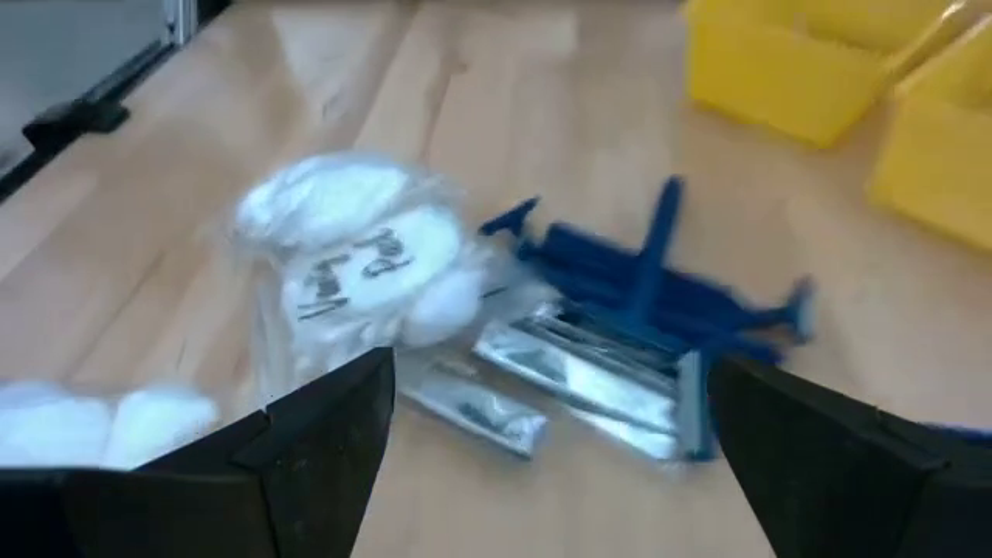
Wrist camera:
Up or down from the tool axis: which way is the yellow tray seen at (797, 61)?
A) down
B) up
B)
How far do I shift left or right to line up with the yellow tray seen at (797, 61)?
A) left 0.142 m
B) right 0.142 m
B)
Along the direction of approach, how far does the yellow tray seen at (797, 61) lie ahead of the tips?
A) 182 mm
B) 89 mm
A)
